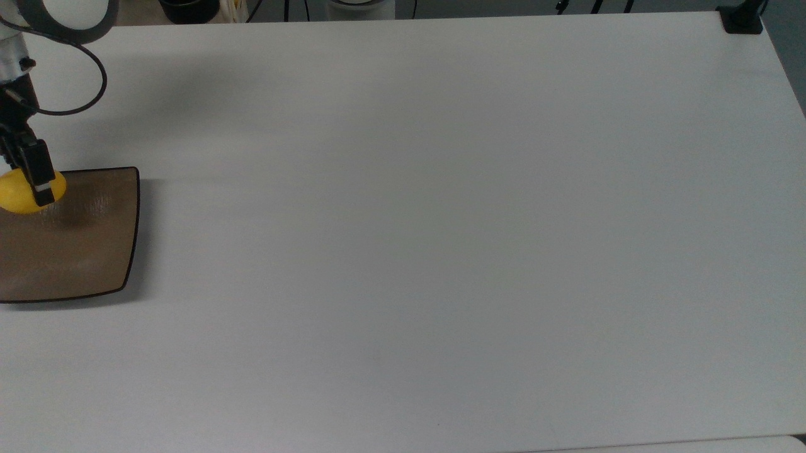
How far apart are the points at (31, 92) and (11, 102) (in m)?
0.031
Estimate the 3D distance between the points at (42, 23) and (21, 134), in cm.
17.7
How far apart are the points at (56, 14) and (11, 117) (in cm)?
17.7
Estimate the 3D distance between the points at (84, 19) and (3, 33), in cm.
11.9
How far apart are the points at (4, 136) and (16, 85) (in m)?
0.074
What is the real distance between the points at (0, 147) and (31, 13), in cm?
24.3
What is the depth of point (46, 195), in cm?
76.4
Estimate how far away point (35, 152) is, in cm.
70.8
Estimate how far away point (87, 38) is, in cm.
64.4
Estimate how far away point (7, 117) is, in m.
0.696
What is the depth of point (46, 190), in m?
0.762
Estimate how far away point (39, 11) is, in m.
0.596
